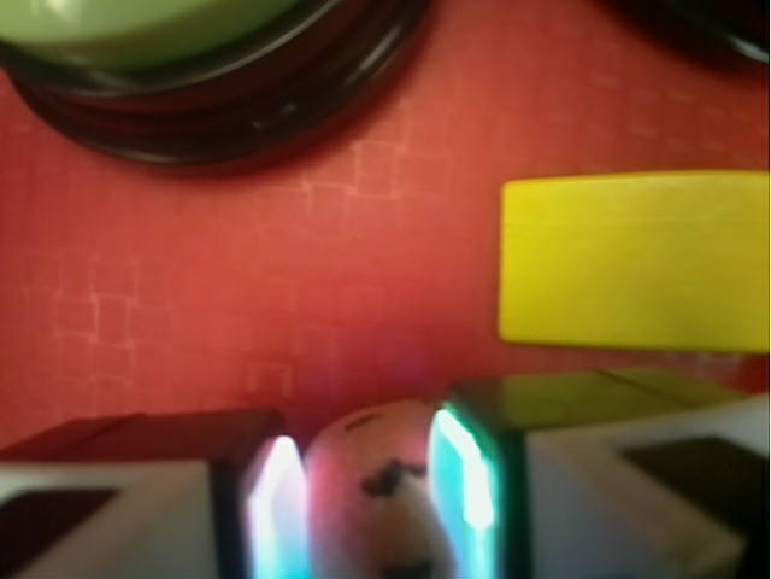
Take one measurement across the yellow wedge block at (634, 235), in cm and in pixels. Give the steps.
Real size ≈ 2.9 cm
Edges: (634, 174), (634, 348)
Apparent size = 348 − 174 = 174 px
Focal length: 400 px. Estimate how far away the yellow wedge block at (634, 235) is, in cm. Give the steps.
Distance from the camera = focal length × real size / apparent size = 400 × 2.9 / 174 = 6.7 cm
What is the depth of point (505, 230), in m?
0.070
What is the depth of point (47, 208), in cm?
7.6
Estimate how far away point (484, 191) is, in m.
0.072
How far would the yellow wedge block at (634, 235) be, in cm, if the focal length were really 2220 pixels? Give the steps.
Distance from the camera = focal length × real size / apparent size = 2220 × 2.9 / 174 = 37.0 cm
